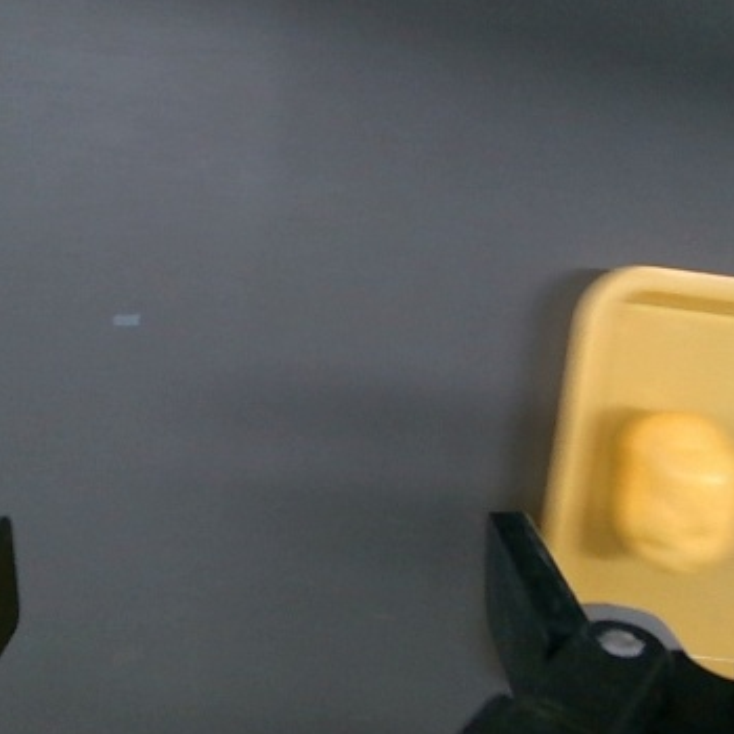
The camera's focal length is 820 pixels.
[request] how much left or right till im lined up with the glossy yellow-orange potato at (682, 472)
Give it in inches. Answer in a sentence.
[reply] The sideways correction needed to align the end effector with the glossy yellow-orange potato at (682, 472) is 8.6 in to the right.
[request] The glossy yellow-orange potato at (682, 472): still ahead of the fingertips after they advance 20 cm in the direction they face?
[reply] yes
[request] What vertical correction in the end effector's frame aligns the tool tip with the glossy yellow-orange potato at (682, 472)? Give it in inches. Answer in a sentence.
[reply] The gripper's vertical error to the glossy yellow-orange potato at (682, 472), expressed in its own frame, is 3.1 in down.
